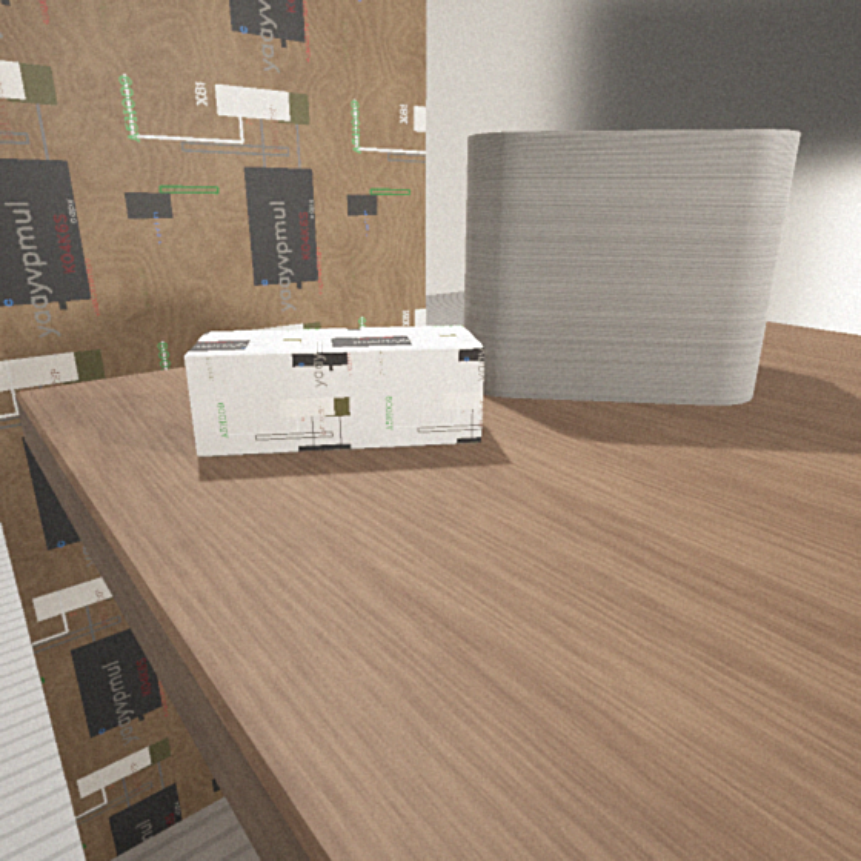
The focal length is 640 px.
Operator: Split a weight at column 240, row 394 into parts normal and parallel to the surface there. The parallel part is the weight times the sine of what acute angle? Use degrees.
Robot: about 90°
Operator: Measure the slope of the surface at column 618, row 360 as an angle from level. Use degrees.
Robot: about 90°
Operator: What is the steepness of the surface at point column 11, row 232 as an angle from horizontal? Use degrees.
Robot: about 90°
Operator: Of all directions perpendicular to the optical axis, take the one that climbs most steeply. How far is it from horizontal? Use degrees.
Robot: about 70°
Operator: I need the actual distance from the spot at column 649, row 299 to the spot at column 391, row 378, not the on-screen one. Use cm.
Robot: about 14.1 cm
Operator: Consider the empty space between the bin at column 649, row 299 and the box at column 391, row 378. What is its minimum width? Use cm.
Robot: about 3.3 cm
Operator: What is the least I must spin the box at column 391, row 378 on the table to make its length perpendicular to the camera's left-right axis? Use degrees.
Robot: about 81°
